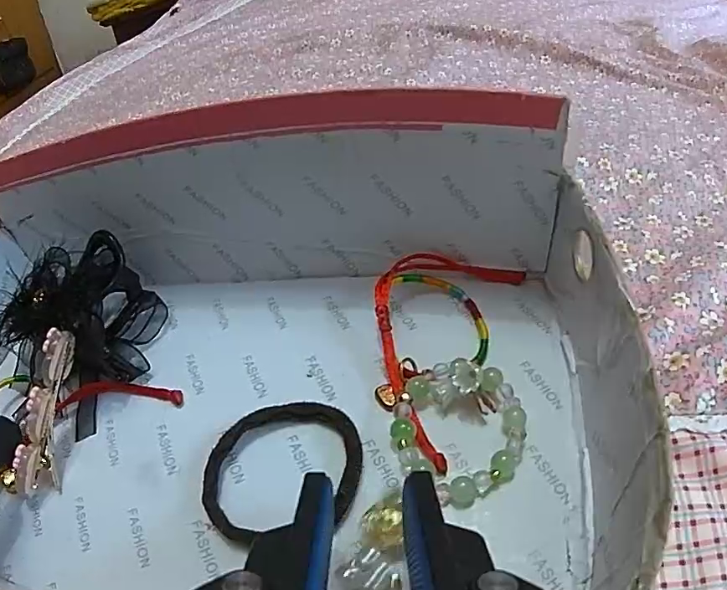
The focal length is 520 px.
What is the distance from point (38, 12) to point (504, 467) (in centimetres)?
271.0

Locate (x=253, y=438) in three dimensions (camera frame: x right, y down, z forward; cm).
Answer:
(-3.8, 4.9, 16.9)

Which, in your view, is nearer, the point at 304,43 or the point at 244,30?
the point at 304,43

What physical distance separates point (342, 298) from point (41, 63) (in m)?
2.53

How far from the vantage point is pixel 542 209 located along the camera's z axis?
0.18 m

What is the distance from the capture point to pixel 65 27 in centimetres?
192.2

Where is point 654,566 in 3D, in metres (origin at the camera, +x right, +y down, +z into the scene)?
(0.055, 0.049, 0.075)

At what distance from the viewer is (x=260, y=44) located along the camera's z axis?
610mm

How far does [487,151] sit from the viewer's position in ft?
0.55

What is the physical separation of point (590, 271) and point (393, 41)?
431 mm

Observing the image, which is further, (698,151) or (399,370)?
(698,151)

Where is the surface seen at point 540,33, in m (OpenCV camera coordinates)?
(0.198, -0.303, 0.507)

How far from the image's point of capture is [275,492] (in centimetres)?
15.2

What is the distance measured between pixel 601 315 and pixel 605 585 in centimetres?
8.0

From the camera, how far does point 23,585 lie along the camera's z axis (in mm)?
132

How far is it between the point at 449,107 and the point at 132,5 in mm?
1877

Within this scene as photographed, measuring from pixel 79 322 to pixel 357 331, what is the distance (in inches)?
4.39

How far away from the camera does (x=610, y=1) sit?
26.52 inches

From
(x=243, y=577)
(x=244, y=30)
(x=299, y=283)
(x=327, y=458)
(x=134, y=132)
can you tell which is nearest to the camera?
(x=243, y=577)

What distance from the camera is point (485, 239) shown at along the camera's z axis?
20.0 cm

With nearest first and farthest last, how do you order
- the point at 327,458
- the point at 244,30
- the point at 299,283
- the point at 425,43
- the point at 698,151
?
the point at 327,458
the point at 299,283
the point at 698,151
the point at 425,43
the point at 244,30

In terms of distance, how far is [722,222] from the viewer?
223mm

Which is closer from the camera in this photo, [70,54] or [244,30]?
[244,30]
